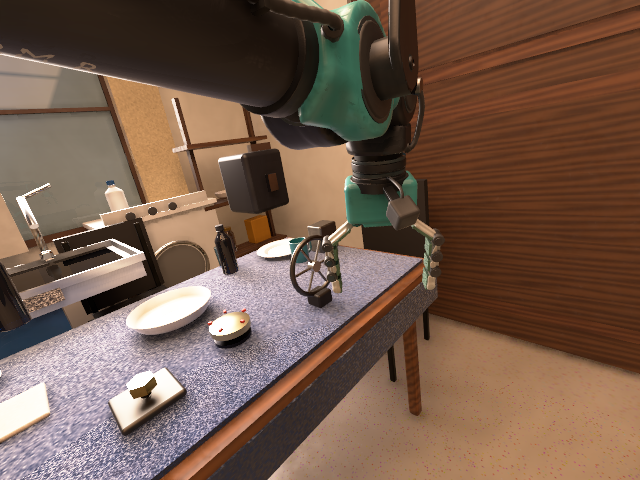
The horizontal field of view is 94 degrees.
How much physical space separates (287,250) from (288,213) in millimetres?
1564

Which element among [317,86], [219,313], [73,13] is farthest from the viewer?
[219,313]

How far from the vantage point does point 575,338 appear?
59.02 inches

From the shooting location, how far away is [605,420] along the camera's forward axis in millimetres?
1214

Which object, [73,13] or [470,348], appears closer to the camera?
[73,13]

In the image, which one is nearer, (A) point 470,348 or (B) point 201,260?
(A) point 470,348

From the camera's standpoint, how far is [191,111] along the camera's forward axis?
2592 millimetres

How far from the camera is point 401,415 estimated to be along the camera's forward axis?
1.379m

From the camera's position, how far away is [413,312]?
103.9 cm

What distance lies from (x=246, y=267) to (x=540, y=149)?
1.426 meters

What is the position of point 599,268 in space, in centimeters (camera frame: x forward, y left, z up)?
(132.6, -124.7, -12.7)

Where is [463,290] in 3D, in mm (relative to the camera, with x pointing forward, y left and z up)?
(1806, -872, -307)

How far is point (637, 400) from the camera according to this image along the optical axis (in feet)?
4.171

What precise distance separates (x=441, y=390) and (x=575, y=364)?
693 mm

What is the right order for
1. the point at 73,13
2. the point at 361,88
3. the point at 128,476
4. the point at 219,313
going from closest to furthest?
the point at 73,13 → the point at 361,88 → the point at 128,476 → the point at 219,313

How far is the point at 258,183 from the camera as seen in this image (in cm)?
174.8

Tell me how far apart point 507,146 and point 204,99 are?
2.435 meters

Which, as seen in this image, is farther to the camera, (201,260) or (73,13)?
(201,260)

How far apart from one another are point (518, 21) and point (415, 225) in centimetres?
143.3

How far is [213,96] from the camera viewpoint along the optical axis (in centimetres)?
15.0

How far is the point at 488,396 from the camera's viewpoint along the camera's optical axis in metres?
1.401

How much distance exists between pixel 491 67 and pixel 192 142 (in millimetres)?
2293

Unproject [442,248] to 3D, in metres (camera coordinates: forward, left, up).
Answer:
(1.809, -0.746, -0.052)
